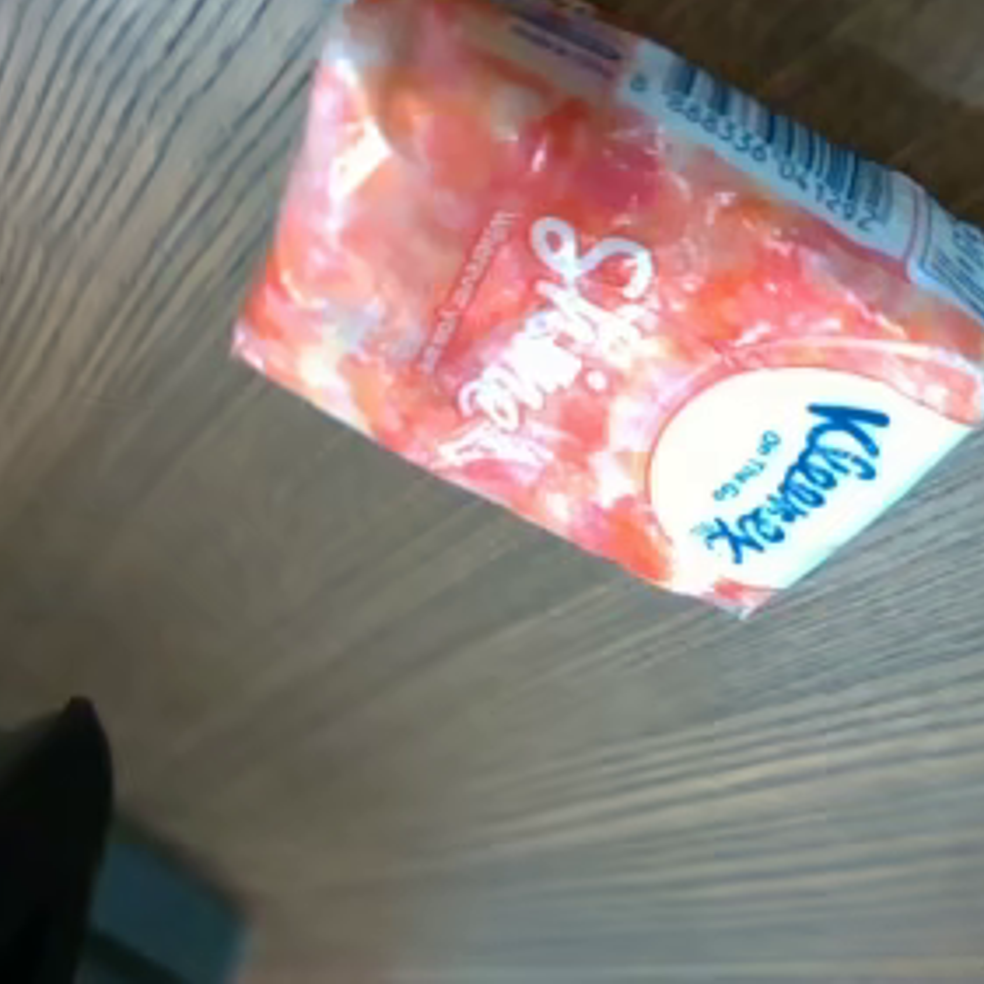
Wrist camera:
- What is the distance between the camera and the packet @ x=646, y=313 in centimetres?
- 11.6 centimeters from the camera.
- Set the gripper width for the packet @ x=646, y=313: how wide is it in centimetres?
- Around 7.3 centimeters, I'd say.
